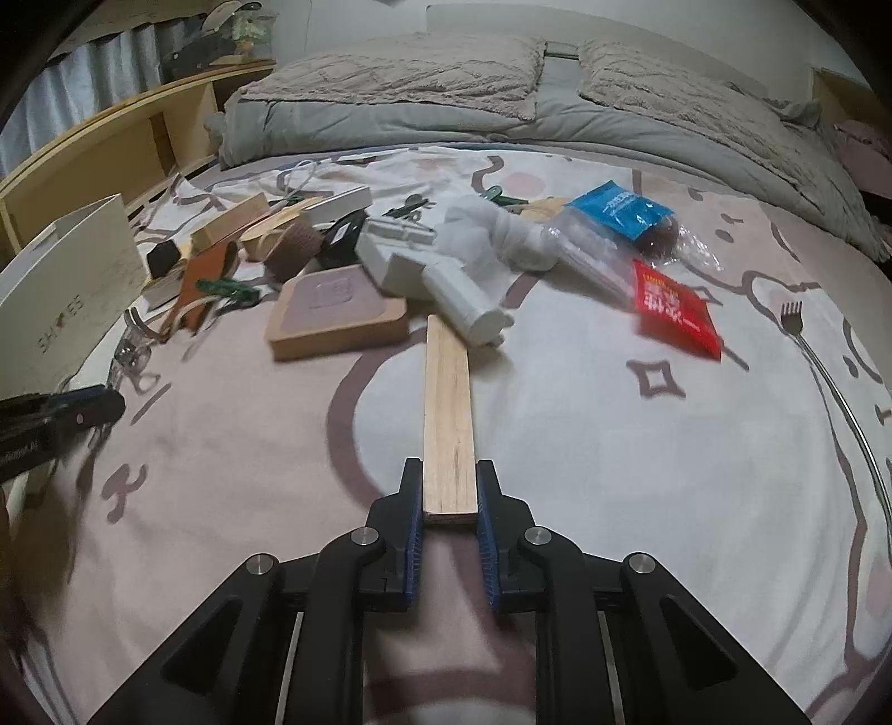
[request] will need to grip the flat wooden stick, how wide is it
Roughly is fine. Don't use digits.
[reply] Two centimetres
